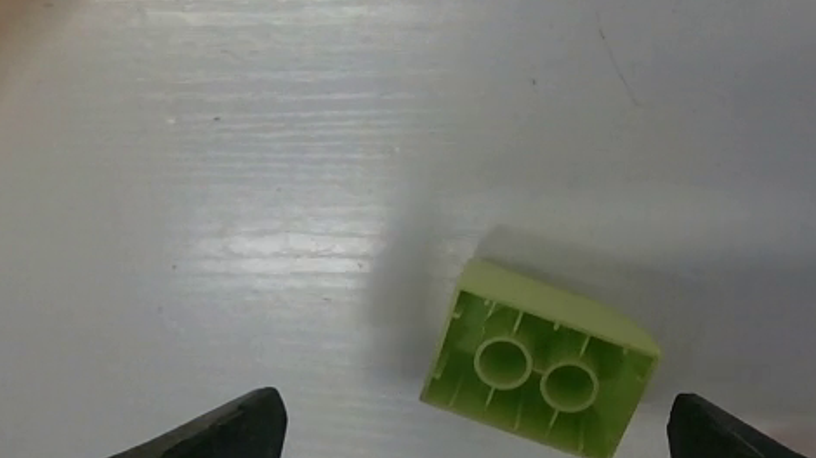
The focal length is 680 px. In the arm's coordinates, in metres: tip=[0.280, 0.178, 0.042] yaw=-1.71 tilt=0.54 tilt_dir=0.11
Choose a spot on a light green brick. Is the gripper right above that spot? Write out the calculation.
Light green brick: at (540, 365)
Where the gripper would land: (481, 390)
Gap right in the picture: about 0.013 m
Gap up in the picture: about 0.006 m
Picture right, in the arm's axes = (cos(yaw), sin(yaw)) = (cos(-1.71), sin(-1.71)) = (-0.139, -0.990)
Picture up, in the arm's axes = (-sin(yaw), cos(yaw)) = (0.990, -0.139)
Move = gap right * picture right + gap up * picture up = 0.013 * (-0.139, -0.990) + 0.006 * (0.990, -0.139) = (0.004, -0.014) m
Goal = tip + move = (0.280, 0.178) + (0.004, -0.014) = (0.284, 0.164) m
Distance to move = sqrt(0.004^2 + (-0.014)^2) = 0.015 m
Lined up (within 0.02 m)? 0.015 < 0.02, so yes
